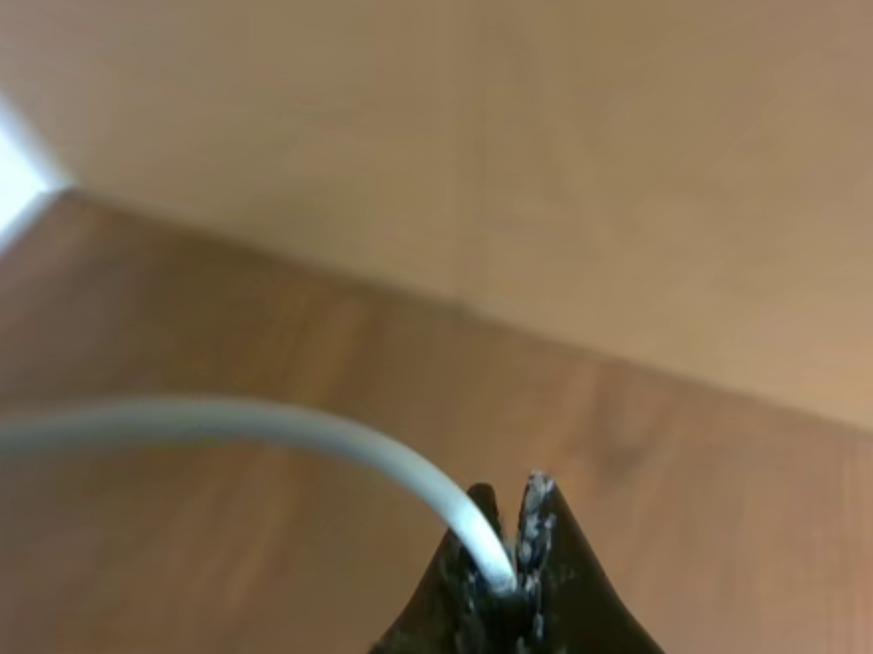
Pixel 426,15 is 28 cm above the work surface.
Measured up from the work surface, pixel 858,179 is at 25 cm.
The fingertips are 36 cm off the work surface.
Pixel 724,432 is 0 cm above the work surface.
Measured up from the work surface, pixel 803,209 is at 22 cm.
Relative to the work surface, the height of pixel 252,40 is 24 cm.
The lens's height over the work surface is 46 cm.
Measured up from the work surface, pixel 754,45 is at 30 cm.
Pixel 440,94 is 23 cm above the work surface.
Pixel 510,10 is 29 cm above the work surface.
